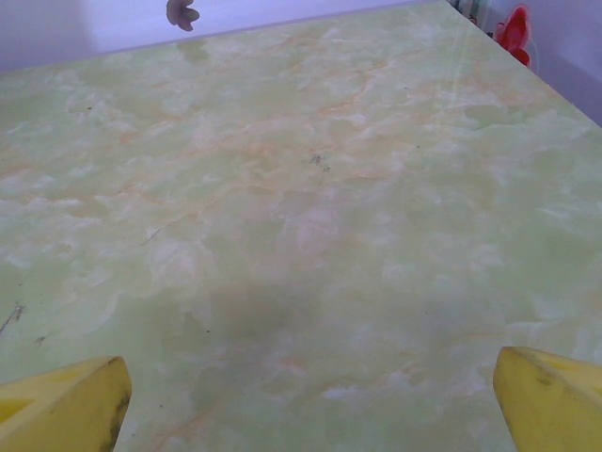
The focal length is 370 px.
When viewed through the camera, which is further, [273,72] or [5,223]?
[273,72]

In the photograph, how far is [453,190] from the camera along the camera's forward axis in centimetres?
21.2

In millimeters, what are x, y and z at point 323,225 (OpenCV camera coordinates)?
(11, -1, 203)

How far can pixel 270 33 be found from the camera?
370 millimetres

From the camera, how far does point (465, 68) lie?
299 millimetres

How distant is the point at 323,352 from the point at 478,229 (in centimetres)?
10.6

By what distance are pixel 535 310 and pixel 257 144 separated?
0.19 meters

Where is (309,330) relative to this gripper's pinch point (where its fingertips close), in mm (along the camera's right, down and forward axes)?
(1, 10, 71)

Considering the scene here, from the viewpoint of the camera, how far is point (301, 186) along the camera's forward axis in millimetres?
224

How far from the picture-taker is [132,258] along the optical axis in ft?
0.65

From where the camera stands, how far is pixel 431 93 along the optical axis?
27.8cm

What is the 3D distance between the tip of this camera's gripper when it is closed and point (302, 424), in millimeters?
62

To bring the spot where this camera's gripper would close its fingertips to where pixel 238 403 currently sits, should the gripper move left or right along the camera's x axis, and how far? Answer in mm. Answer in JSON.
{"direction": "left", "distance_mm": 28}

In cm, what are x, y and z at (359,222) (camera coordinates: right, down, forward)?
(3.1, -0.2, 20.2)

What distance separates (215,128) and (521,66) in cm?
25.0

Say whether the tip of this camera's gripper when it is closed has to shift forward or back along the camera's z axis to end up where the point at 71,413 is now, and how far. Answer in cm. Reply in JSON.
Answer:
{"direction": "back", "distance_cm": 1.9}

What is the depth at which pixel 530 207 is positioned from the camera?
200mm

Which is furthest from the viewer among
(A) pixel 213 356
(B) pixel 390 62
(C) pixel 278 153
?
(B) pixel 390 62

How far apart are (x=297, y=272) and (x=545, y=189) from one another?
149 mm

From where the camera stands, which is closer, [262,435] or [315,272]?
[262,435]

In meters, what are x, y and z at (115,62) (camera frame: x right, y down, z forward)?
(-0.185, -0.161, 0.356)

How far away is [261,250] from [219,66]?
8.55 inches

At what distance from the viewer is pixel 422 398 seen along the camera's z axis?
5.61 inches

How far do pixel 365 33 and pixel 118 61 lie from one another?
243 millimetres

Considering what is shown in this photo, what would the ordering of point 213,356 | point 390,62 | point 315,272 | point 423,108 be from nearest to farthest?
point 213,356 → point 315,272 → point 423,108 → point 390,62

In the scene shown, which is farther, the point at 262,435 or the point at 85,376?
the point at 262,435

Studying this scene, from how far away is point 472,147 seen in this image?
0.23 meters
